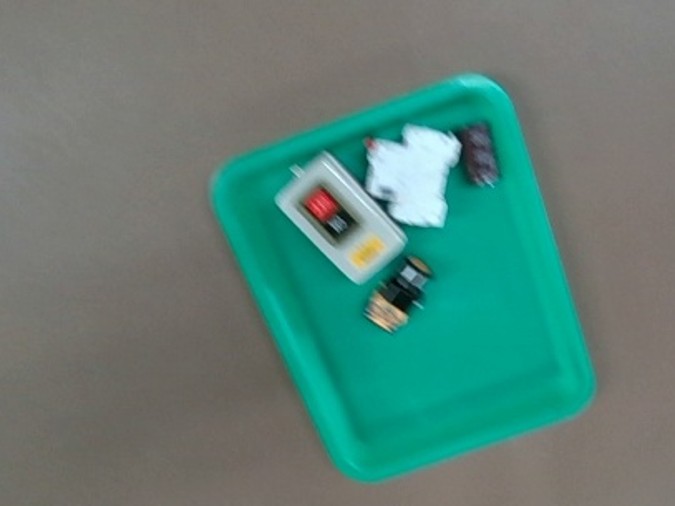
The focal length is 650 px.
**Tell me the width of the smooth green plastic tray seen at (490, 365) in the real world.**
About 26.3 centimeters

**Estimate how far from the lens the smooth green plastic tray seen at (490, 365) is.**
About 62.5 centimeters

